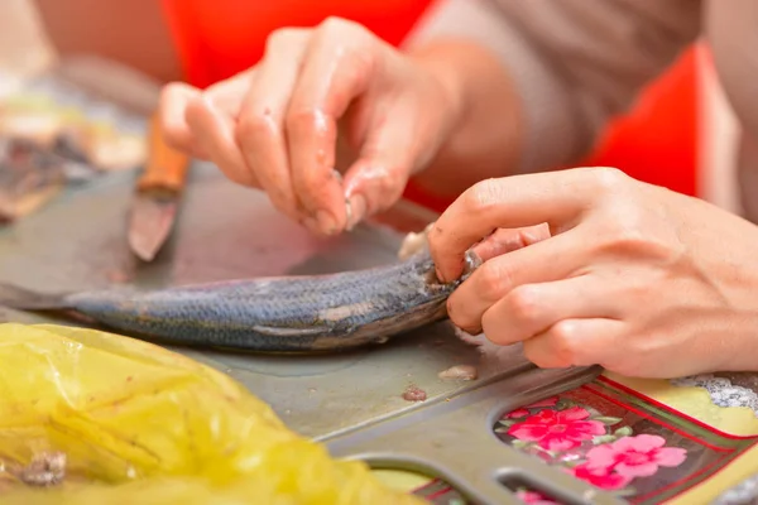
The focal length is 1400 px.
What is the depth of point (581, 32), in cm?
78.6
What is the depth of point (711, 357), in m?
0.506
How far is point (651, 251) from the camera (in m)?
0.489
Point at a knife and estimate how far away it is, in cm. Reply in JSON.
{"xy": [157, 195], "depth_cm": 71.0}
